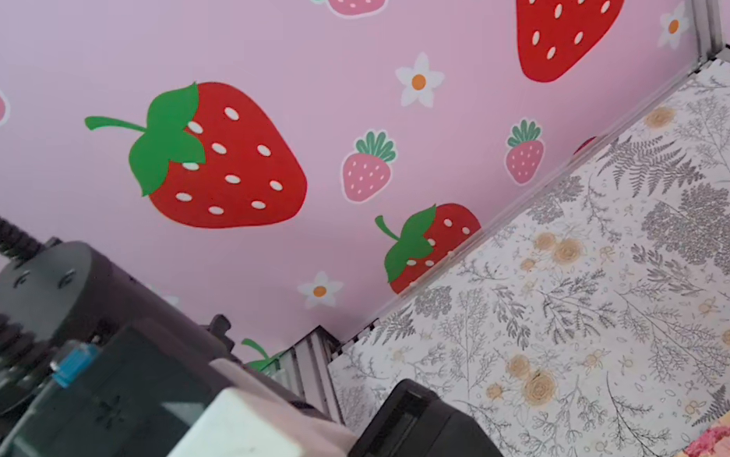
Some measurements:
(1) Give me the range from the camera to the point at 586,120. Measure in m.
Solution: Estimated at 0.777 m.
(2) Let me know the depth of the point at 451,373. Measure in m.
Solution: Somewhere near 0.640 m.
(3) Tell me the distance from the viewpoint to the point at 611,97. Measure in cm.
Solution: About 76.7 cm.
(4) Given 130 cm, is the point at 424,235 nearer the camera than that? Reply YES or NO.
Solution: YES
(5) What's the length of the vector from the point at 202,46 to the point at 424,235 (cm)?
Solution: approx 35.9 cm
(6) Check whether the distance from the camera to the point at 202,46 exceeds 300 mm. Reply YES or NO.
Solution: YES
